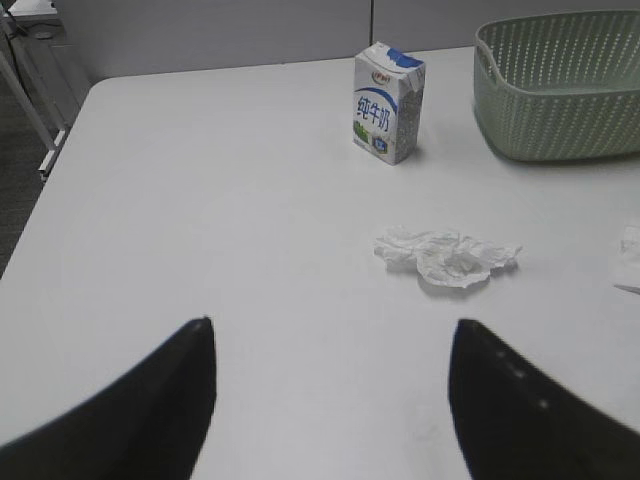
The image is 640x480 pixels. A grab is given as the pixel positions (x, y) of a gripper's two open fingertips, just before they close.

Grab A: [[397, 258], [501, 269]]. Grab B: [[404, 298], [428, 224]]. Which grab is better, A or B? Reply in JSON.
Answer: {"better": "B", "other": "too_narrow"}

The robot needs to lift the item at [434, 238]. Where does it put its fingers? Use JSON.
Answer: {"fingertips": [[416, 303], [438, 228]]}

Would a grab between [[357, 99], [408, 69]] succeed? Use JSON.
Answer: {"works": true}

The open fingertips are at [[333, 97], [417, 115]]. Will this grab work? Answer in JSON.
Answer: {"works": false, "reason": "slips"}

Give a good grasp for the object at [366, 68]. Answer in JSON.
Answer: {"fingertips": [[344, 82], [426, 99]]}

